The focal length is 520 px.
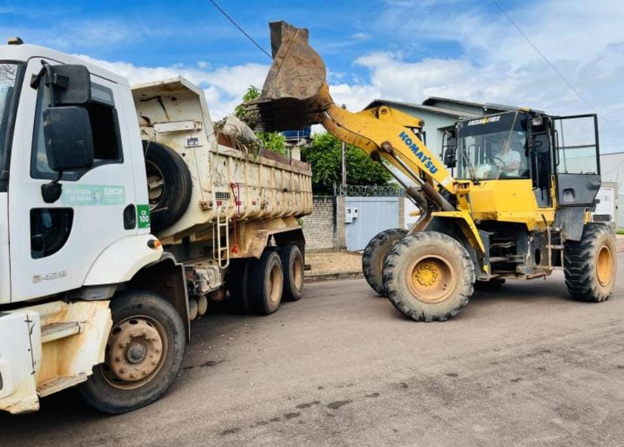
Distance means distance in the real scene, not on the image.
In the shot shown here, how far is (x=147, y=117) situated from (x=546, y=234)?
6.08 meters

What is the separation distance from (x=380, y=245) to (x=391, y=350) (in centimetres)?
310

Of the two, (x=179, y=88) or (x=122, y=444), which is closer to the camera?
(x=122, y=444)

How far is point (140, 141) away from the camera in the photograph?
174 inches

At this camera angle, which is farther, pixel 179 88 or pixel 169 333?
pixel 179 88

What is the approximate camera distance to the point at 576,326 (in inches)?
260

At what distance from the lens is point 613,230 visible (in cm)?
928

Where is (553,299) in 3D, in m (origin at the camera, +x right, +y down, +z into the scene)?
(3.95, 1.25, 8.46)

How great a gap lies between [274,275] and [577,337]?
414 cm

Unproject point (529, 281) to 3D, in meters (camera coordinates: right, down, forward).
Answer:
(4.47, 1.19, 10.60)

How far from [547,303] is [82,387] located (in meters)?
6.99

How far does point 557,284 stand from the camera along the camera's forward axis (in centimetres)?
1023

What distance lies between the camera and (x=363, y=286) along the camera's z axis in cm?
1012

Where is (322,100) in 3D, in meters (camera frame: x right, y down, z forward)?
(0.13, -1.62, 6.84)

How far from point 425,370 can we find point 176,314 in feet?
7.79

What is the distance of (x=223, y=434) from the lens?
3615 mm

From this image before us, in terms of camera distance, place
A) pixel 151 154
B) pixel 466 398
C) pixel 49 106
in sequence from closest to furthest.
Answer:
pixel 49 106, pixel 466 398, pixel 151 154

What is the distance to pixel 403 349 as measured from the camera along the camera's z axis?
5570 millimetres

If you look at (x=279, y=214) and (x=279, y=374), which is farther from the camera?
(x=279, y=214)

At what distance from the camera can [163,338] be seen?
4.23 metres

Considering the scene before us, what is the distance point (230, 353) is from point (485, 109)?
8662 millimetres

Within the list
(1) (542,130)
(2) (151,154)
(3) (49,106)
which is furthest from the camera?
(1) (542,130)

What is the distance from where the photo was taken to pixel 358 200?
15.8m
